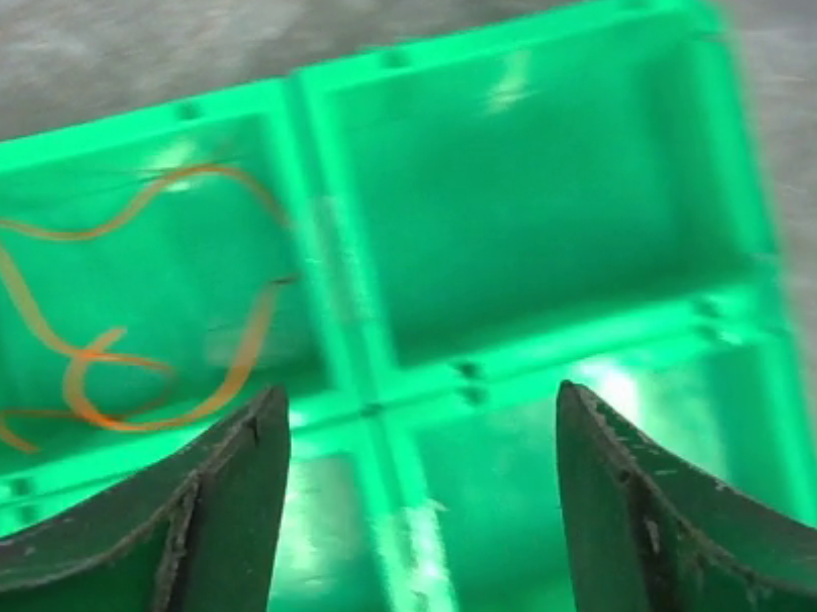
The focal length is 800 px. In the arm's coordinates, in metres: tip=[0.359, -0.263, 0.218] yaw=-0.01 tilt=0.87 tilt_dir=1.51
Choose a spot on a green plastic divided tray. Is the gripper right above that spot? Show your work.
Green plastic divided tray: pixel (520, 205)
Going straight down, the gripper lands at: (402, 358)
Offset right in the image ≈ 0.054 m
Offset up in the image ≈ 0.063 m
Image right, in the arm's axes = (cos(yaw), sin(yaw)) = (cos(-0.01), sin(-0.01)) = (1.000, -0.010)
Image up, in the arm's axes = (-sin(yaw), cos(yaw)) = (0.010, 1.000)
Move = offset right × image right + offset up × image up = 0.054 × (1.000, -0.010) + 0.063 × (0.010, 1.000) = (0.055, 0.062) m
Goal = tip + move = (0.359, -0.263) + (0.055, 0.062) = (0.414, -0.201) m
Distance to move = √(0.055² + 0.062²) = 0.083 m
Lined up (within 0.02 m)? 0.083 ≥ 0.02, so no
